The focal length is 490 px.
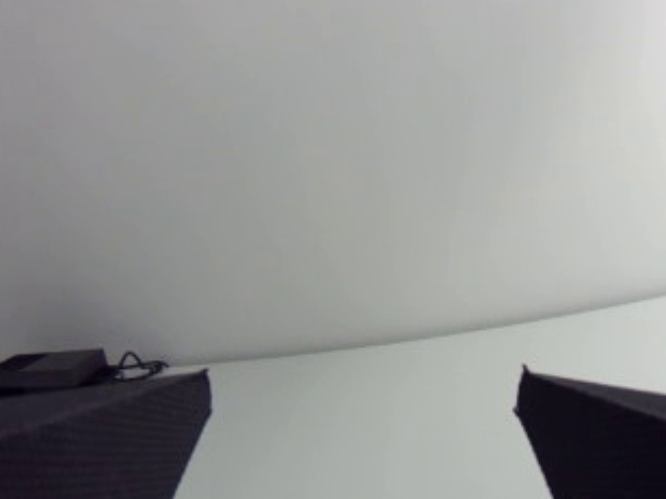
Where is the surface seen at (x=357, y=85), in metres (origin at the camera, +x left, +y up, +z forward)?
(-0.037, 0.257, 0.740)

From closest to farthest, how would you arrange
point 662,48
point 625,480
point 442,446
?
1. point 625,480
2. point 442,446
3. point 662,48

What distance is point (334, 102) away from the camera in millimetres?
748

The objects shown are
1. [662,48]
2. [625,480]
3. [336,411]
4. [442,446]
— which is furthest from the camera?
[662,48]

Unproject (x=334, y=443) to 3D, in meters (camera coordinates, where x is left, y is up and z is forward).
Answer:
(0.000, -0.204, 0.489)

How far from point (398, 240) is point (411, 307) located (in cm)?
11.2

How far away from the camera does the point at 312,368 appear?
2.394 ft

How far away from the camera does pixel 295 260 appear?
2.605 ft

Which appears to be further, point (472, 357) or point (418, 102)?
point (418, 102)

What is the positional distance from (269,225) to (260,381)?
24.7cm

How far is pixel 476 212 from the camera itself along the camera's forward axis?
755 mm

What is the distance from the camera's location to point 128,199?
803mm

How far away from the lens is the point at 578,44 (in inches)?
27.35

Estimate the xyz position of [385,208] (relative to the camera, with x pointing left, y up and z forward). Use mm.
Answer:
(-83, 65, 768)

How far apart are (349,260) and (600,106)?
0.495 metres

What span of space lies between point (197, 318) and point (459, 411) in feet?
1.621

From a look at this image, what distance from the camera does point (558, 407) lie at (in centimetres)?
8.5

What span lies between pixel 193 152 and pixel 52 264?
36.6cm

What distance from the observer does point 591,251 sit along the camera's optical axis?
0.744m

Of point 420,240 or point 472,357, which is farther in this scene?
point 420,240

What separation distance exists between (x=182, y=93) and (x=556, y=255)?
676mm

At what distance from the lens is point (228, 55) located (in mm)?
748

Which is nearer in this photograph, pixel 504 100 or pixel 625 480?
pixel 625 480
